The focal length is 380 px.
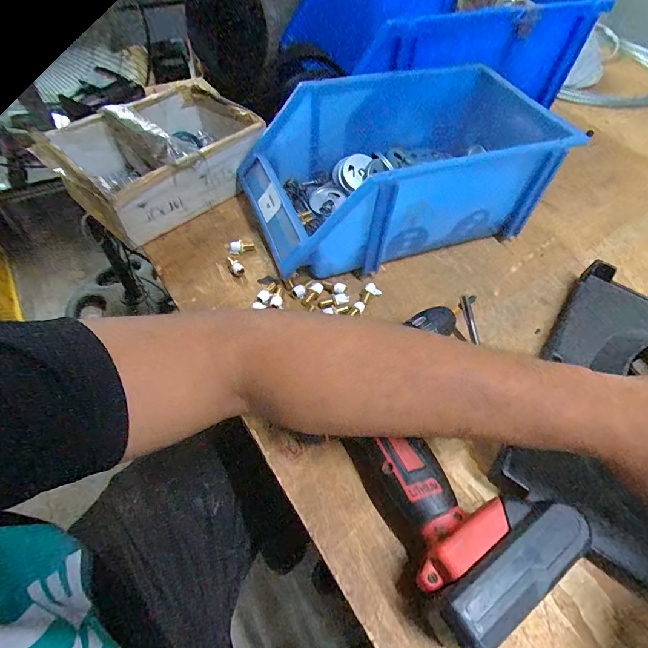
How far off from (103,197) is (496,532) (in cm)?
44.1

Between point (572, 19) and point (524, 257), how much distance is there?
0.361 m

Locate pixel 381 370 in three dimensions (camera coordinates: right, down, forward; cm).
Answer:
(3.5, 2.9, 22.9)

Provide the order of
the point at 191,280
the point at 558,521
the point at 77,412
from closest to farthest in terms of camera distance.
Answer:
the point at 77,412, the point at 558,521, the point at 191,280

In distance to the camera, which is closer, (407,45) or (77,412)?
(77,412)

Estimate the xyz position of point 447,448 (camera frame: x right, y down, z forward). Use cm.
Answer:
(10.5, 10.6, 32.1)

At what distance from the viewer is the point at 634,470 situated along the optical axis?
0.215 metres

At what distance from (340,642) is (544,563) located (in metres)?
0.871

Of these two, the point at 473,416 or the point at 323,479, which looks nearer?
the point at 473,416

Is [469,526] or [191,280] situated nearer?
[469,526]

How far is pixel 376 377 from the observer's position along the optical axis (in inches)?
8.97

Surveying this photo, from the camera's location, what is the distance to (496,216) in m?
0.437

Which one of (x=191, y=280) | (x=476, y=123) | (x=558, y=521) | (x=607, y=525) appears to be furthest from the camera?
(x=476, y=123)

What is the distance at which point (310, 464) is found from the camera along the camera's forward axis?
307 mm

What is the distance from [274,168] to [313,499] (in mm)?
375

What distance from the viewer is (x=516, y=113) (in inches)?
18.07

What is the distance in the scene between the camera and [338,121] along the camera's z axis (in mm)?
451

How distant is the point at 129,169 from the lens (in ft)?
1.679

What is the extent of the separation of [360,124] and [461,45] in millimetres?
178

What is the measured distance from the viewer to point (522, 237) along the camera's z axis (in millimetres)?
479

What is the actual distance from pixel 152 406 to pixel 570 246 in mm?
519

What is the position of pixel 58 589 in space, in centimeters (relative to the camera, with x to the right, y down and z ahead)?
(-16.9, 16.9, 23.9)

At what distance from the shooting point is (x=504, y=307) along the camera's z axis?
0.421m
